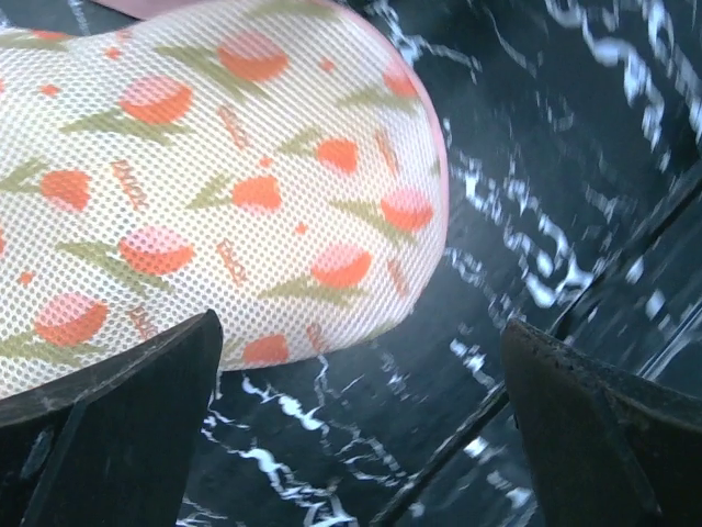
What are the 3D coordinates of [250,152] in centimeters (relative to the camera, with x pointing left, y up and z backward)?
(4.7, 5.3, -22.6)

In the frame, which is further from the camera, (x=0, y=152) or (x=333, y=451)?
(x=333, y=451)

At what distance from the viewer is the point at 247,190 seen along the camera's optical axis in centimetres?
22.6

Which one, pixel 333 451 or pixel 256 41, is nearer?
pixel 256 41

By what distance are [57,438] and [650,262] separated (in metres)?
0.36

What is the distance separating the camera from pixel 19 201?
196 millimetres

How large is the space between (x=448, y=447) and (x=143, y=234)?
21.8 cm

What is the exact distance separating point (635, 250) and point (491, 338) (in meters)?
0.12

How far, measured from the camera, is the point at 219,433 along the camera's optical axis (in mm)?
265

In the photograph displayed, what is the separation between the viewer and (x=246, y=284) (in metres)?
0.22

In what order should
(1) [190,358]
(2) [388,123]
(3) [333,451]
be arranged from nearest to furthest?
(1) [190,358] < (2) [388,123] < (3) [333,451]

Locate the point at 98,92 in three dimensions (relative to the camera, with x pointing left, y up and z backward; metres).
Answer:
(0.107, 0.072, -0.203)

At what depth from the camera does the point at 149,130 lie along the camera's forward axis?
0.21m

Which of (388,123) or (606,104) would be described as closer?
(388,123)

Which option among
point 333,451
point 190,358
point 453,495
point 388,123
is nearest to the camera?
point 190,358

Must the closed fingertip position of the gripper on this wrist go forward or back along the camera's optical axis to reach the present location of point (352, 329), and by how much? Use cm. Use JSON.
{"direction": "forward", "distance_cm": 8.1}

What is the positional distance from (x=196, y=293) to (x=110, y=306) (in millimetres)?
36

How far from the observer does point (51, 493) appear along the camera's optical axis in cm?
7.2

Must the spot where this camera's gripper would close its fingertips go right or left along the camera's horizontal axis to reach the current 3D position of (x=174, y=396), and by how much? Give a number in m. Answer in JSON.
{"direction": "left", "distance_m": 0.045}

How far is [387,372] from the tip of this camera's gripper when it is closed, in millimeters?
145

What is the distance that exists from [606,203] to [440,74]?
143 millimetres

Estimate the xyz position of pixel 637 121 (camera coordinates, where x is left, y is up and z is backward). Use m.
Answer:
(-0.197, 0.097, -0.318)

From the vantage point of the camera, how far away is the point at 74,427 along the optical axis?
0.08 m

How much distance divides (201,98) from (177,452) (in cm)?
15.9

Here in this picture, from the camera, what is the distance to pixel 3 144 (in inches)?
7.65

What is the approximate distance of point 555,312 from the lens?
0.31 m

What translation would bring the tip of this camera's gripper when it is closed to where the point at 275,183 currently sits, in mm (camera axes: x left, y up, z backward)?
(38, 58, -81)
